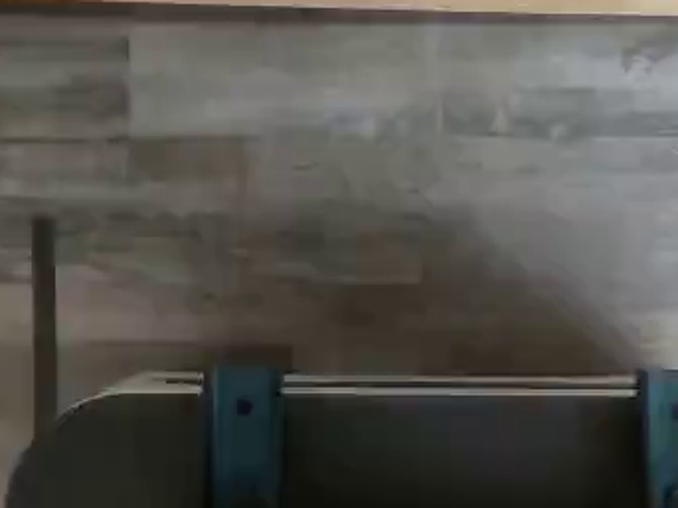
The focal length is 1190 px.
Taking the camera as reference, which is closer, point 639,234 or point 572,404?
point 572,404

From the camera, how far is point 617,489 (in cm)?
66.4

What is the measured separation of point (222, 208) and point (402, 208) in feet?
0.498

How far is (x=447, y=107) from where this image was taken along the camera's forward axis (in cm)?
99.2

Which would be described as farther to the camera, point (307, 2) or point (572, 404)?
point (307, 2)

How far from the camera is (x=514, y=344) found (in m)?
0.993

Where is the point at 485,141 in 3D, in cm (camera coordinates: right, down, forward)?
(12.3, -9.4, 99.1)

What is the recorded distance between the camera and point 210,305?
1007 millimetres

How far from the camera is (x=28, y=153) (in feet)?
3.323

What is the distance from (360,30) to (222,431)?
45.5 cm

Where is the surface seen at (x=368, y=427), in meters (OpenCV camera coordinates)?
(0.017, 0.098, 0.672)

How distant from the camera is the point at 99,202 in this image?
1010mm

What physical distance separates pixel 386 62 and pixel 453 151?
94 mm

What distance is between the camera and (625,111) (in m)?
0.983

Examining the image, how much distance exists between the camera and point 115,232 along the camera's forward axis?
1.010m

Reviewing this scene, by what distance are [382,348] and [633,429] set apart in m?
0.361

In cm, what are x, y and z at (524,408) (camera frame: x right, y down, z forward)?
(10.4, 8.6, 66.7)

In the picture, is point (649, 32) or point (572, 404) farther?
point (649, 32)

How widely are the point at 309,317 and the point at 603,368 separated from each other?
0.249 meters

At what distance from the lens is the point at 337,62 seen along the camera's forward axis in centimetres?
99.8

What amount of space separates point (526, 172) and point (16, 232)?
1.417 feet
